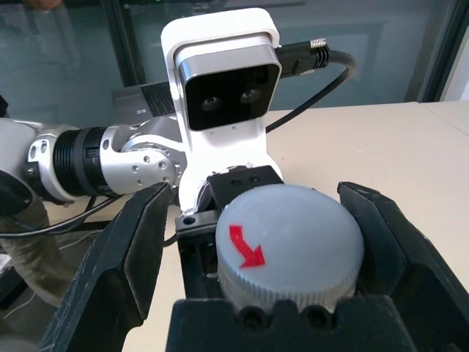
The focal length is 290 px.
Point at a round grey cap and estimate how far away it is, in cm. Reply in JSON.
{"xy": [289, 241], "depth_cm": 9.6}
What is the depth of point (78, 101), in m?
1.217
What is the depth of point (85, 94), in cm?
120.0
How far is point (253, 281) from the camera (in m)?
0.086
